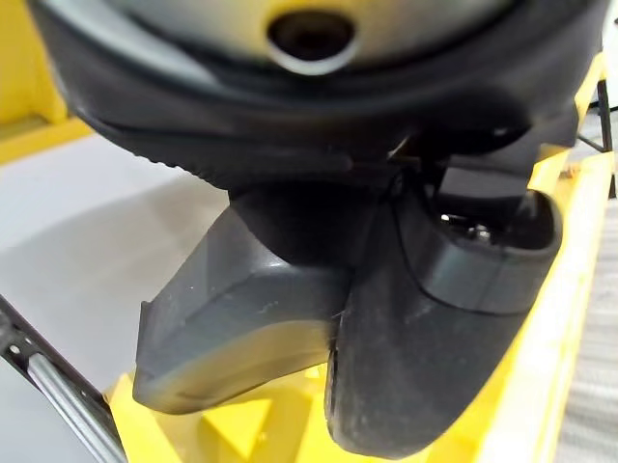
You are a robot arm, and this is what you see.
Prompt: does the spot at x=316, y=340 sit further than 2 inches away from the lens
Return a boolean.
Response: True

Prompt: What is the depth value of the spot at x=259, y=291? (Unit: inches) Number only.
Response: 3.3

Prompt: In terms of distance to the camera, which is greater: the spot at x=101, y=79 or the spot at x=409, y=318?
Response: spot at x=409, y=318

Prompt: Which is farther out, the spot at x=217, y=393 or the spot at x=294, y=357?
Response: spot at x=217, y=393

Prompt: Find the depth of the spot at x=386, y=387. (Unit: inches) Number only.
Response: 3.1

